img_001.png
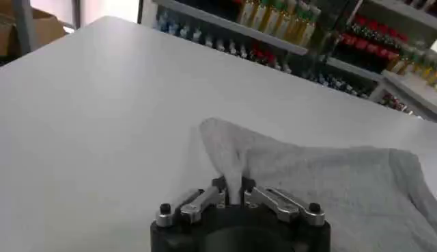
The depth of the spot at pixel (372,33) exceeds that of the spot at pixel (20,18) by 41.9 cm.
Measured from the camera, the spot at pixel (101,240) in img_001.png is 15.8 cm away.
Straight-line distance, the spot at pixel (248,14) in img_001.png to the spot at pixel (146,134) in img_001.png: 115.1 cm.
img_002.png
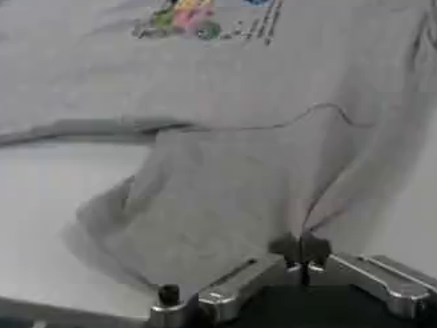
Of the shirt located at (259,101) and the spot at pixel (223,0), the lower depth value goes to the shirt located at (259,101).
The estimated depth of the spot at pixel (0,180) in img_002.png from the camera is 34.7 cm.
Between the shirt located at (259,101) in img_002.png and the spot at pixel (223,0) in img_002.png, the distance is 20.5 cm.
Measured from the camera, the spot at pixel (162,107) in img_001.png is 30.5 cm away.
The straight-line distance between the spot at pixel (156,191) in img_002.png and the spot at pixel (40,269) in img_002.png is 7.9 cm.
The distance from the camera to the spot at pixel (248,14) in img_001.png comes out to 119.9 cm.
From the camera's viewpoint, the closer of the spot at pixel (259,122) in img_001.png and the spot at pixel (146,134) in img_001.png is the spot at pixel (146,134) in img_001.png.
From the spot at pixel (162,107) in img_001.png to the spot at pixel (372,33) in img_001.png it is 144.4 cm.
